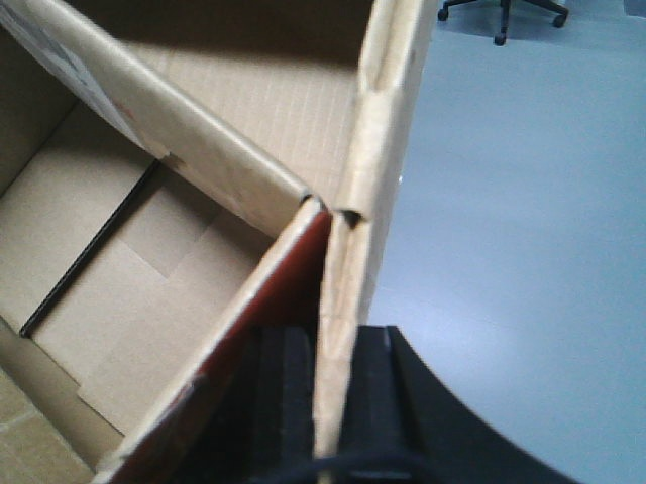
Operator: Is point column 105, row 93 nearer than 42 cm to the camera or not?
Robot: Yes.
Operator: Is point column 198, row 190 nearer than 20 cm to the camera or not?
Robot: No.
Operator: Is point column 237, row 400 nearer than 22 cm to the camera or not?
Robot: Yes.
